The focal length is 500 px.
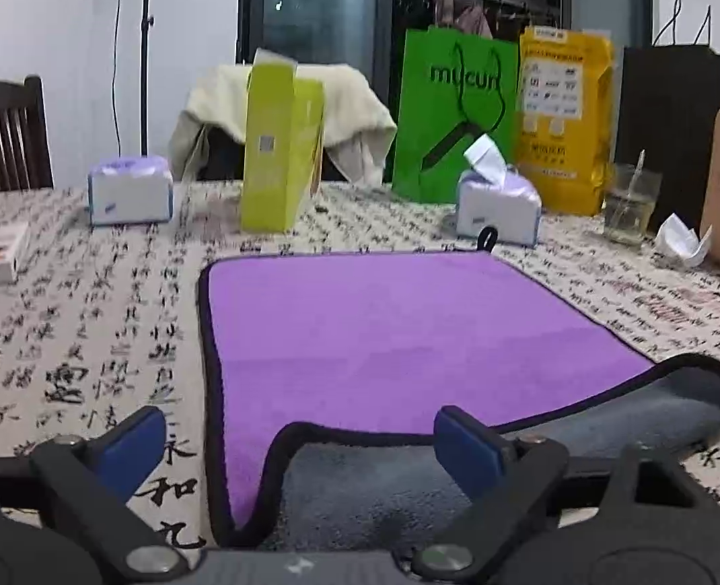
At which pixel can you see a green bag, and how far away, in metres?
(459, 110), 0.730 metres

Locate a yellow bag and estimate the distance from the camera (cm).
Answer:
(563, 117), 76.3 cm

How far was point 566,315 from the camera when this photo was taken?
38.4cm

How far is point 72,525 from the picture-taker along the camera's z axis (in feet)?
0.209

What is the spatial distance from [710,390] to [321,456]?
23.1 centimetres

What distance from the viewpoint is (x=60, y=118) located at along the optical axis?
1275 mm

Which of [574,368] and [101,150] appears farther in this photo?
[101,150]

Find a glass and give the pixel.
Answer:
(630,204)

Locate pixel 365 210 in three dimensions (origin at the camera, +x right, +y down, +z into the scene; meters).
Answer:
(0.008, -0.113, 0.691)

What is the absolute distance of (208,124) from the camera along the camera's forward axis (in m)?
1.372

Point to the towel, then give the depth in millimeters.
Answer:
[391, 339], 326 millimeters

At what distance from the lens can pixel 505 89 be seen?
735 millimetres

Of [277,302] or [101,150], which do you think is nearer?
[277,302]

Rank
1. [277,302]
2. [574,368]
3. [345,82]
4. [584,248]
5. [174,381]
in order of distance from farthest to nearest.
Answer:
[345,82] → [584,248] → [277,302] → [574,368] → [174,381]

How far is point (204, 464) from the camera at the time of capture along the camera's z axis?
20.1 cm

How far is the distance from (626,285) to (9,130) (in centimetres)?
123.5

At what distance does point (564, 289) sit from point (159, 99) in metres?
1.781

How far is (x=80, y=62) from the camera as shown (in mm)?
1447

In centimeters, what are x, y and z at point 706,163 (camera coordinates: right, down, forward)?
(54.1, -19.2, 62.2)

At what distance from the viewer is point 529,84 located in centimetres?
76.0

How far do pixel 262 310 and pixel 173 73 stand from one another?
70.07 inches
